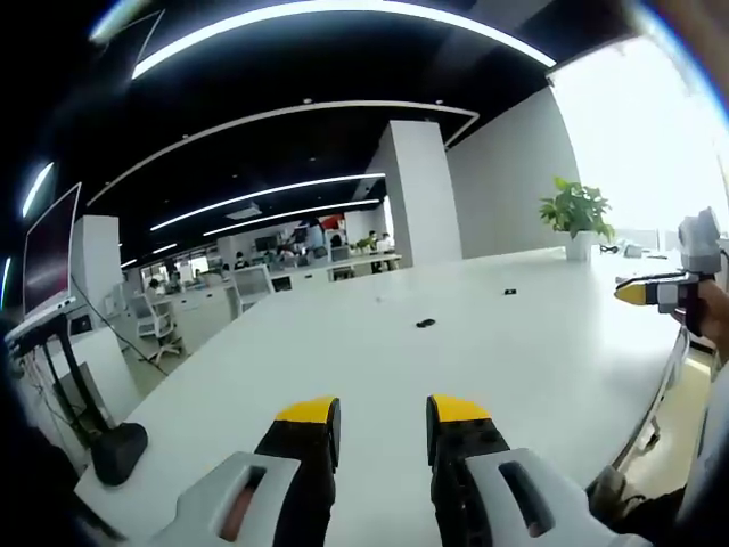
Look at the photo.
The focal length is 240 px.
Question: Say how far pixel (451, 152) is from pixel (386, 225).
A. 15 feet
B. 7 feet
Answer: B. 7 feet

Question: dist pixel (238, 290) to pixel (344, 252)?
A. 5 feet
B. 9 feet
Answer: A. 5 feet

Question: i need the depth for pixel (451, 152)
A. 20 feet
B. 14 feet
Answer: B. 14 feet

